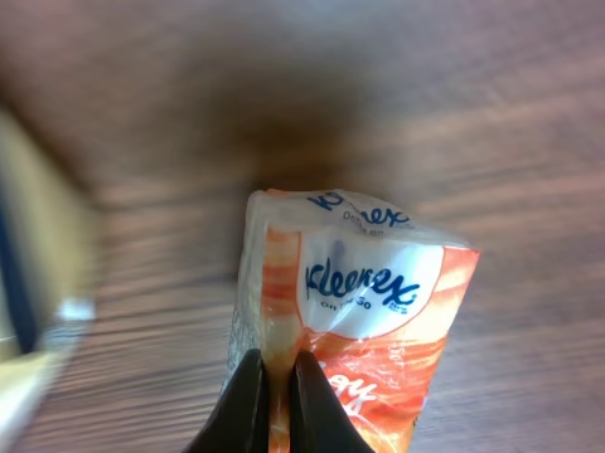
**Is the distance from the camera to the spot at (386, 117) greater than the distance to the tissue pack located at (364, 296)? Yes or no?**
Yes

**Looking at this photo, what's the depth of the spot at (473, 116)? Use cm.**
12.6

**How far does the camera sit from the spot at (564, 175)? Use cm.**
13.2

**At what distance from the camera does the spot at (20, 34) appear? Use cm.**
11.5

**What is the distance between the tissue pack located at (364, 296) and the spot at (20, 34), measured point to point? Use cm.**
12.3

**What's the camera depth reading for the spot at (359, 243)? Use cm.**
8.7

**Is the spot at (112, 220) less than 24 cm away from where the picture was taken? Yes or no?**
Yes

